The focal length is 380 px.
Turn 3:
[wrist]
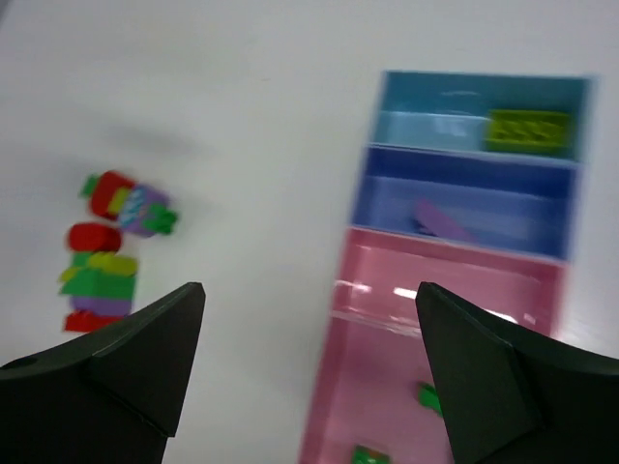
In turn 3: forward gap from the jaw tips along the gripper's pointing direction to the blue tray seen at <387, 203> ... 19.8cm
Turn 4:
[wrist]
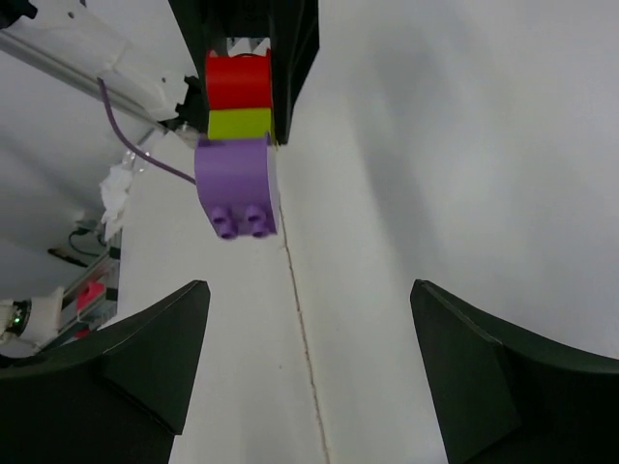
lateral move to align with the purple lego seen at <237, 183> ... left by 3.1cm
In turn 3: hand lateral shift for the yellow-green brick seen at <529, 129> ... right by 19.9cm
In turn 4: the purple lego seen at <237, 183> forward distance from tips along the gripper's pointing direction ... 4.6cm
